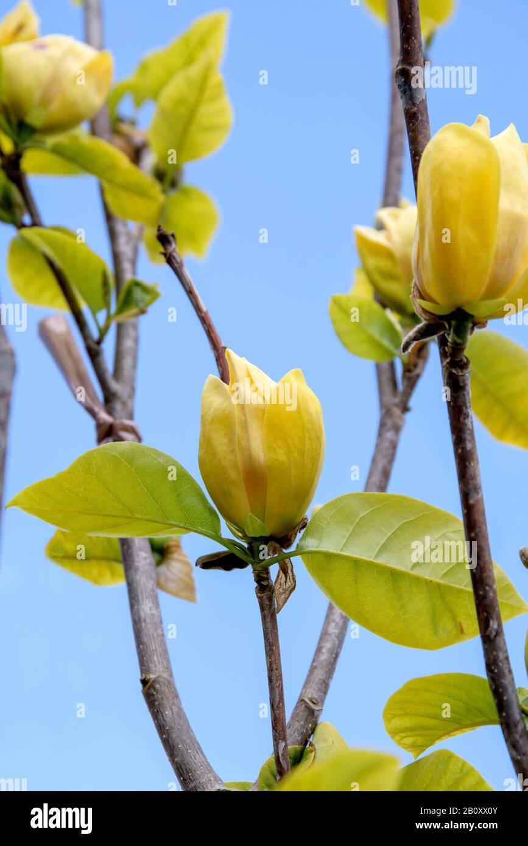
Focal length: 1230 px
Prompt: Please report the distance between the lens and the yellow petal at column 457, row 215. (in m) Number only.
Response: 0.482

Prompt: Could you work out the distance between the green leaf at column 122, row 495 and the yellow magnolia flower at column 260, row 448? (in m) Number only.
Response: 0.069

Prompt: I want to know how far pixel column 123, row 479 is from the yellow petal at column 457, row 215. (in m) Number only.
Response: 0.184

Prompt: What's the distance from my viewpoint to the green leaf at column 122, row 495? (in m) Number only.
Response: 0.545

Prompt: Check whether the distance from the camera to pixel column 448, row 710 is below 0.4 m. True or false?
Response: false

